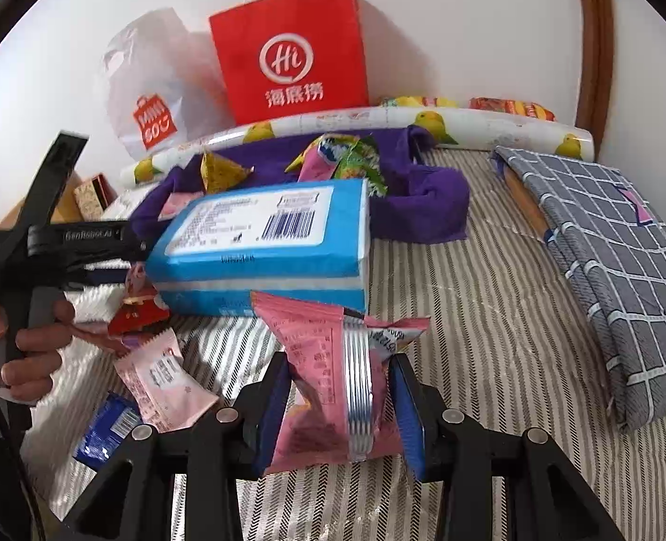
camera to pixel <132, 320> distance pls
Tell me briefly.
Pixel <132, 320> has a depth from the camera of 6.9 inches.
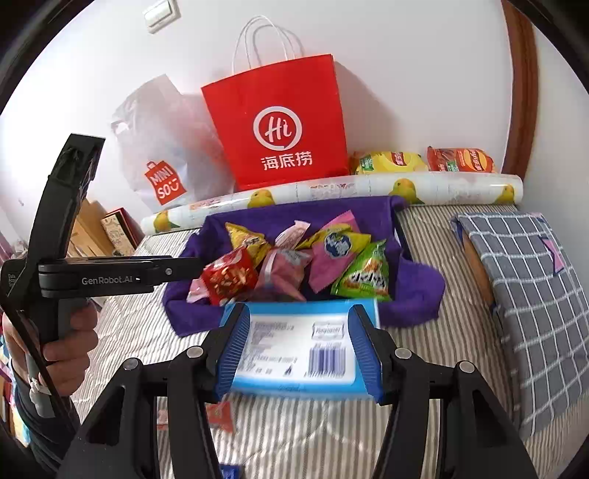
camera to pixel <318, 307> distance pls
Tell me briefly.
Pixel <318, 307> has a depth from the camera of 8.2 inches.
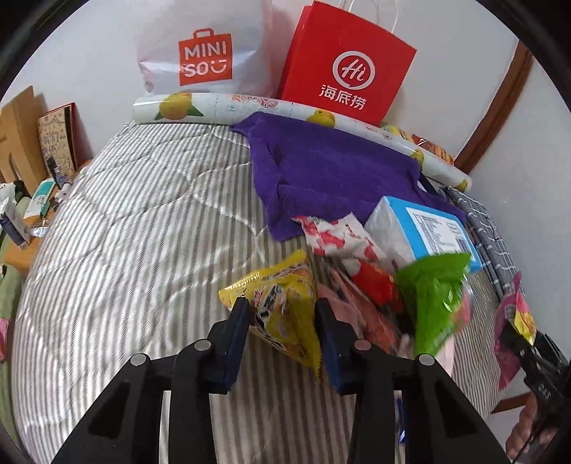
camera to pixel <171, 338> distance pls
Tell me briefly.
Pixel <171, 338> has a depth from the camera of 5.2 inches.
